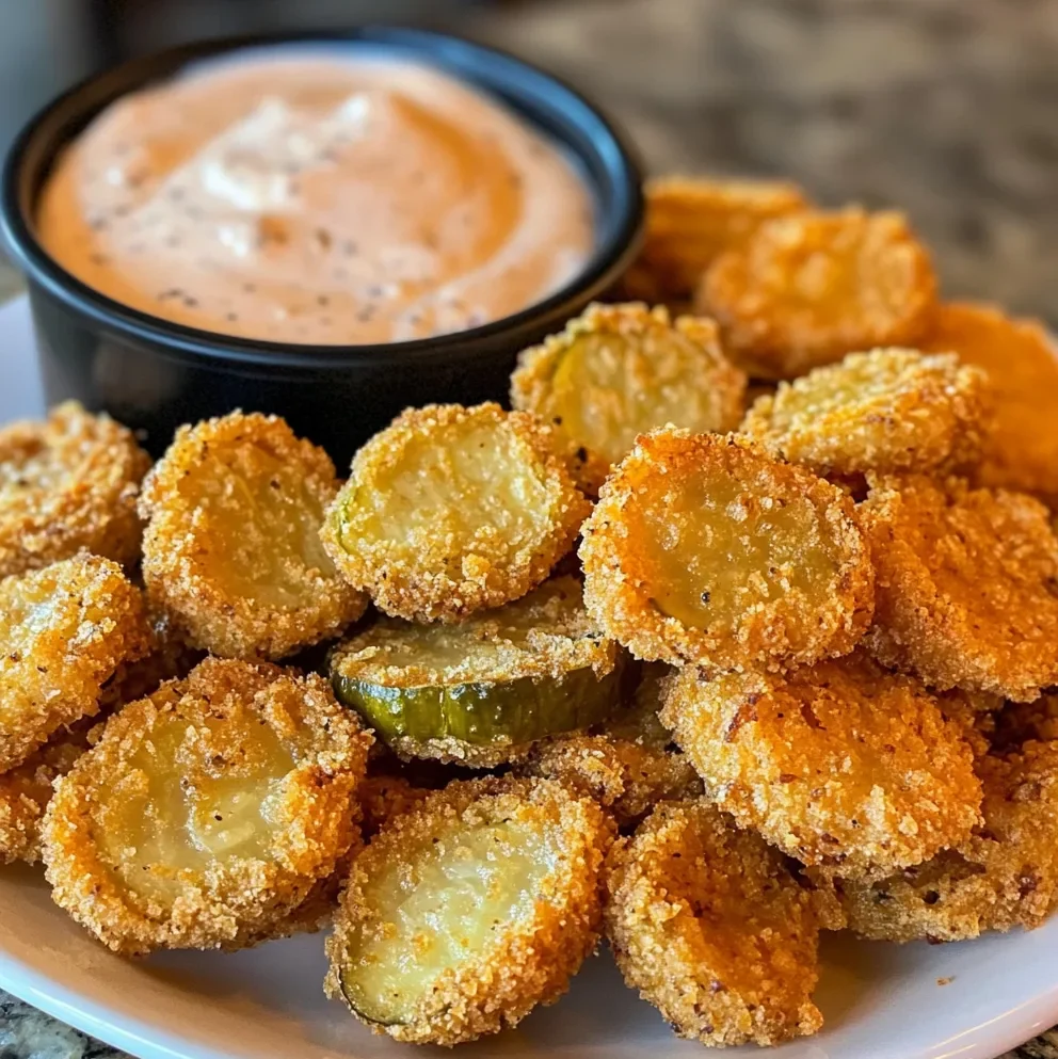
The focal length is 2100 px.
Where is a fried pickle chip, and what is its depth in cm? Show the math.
Pixel: (207, 812)
Opposite edges: (63, 908), (351, 716)
Size in the image = √((351 − 63)² + (908 − 716)²) = 346 px
Real size ≈ 3.9 cm
Distance = focal length × real size / size in the image = 2100 × 3.9 / 346 = 23.7 cm
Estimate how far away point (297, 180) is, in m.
0.31
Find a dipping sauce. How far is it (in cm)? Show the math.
Pixel: (315, 202)
Opposite edges: (42, 197), (588, 210)
Size in the image = √((588 − 42)² + (210 − 197)²) = 546 px
Real size ≈ 8.0 cm
Distance = focal length × real size / size in the image = 2100 × 8.0 / 546 = 30.8 cm
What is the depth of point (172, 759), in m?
0.24
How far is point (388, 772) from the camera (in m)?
0.25
